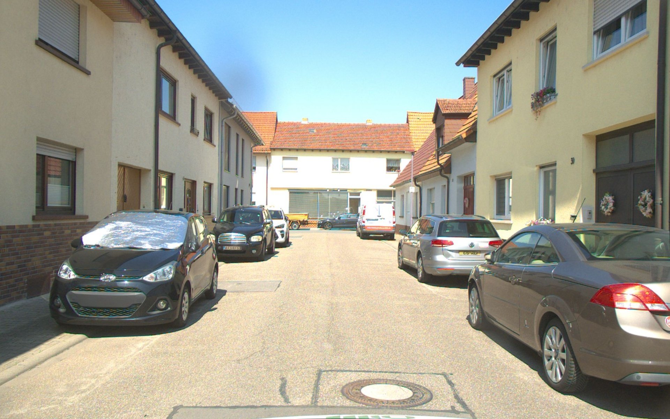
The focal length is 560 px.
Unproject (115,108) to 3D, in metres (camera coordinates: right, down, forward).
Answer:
(-5.14, -2.12, 12.86)

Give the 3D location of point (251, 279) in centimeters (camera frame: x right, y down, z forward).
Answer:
(-202, 158, 1268)

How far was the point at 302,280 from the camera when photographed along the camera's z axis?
12.3 m

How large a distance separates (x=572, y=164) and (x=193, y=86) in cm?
1382

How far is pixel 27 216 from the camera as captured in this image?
9.03 metres

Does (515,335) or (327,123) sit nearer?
(515,335)

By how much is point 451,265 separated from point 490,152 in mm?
6377

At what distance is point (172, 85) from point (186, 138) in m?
1.87

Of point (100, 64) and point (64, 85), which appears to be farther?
point (100, 64)

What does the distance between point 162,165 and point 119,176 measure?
322 centimetres

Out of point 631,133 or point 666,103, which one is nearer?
point 666,103

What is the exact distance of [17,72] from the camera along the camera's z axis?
8.71 metres

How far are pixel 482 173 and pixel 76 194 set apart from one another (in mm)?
11761

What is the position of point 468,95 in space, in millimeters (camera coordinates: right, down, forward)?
(7280, -6009, 32068)

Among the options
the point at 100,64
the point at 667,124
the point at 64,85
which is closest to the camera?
the point at 667,124

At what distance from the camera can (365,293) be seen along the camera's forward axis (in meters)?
10.6

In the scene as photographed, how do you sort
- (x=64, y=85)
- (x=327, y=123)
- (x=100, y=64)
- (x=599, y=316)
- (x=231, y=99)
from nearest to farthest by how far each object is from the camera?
(x=599, y=316) → (x=64, y=85) → (x=100, y=64) → (x=231, y=99) → (x=327, y=123)

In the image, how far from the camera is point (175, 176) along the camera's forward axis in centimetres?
1806

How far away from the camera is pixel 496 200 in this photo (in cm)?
1700

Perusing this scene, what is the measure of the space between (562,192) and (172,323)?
846cm

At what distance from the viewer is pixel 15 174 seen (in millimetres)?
8710

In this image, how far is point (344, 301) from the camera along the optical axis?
31.3 ft

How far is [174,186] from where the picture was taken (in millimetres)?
18054
